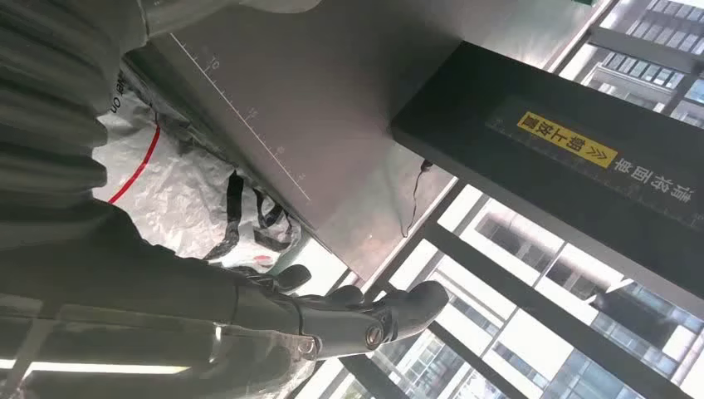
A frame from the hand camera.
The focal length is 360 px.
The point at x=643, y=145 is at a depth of 31.8 centimeters.
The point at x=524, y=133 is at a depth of 35.3 centimeters.
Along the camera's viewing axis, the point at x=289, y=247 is 52.7 centimeters out.
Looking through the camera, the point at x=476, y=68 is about 40.0 centimeters away.
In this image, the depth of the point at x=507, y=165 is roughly 34.6 centimeters.
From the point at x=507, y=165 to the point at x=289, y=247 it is 31.9 centimeters.
